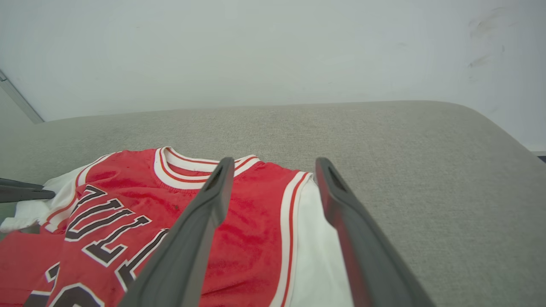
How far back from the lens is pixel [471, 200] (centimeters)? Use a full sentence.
Along the camera's viewing axis, pixel [471, 200] is 22.3 cm out.

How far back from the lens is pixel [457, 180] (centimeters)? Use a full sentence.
Along the camera's viewing axis, pixel [457, 180] is 24.5 cm out.

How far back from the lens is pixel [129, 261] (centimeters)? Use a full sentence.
Along the camera's viewing axis, pixel [129, 261] is 17.1 cm out.

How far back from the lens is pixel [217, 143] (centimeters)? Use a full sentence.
Along the camera's viewing axis, pixel [217, 143] is 33.6 cm out.

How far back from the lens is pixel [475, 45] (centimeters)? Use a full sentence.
Along the camera's viewing axis, pixel [475, 45] is 48.4 cm out.

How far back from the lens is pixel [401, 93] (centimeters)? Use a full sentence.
Along the camera's viewing axis, pixel [401, 93] is 56.6 cm out.

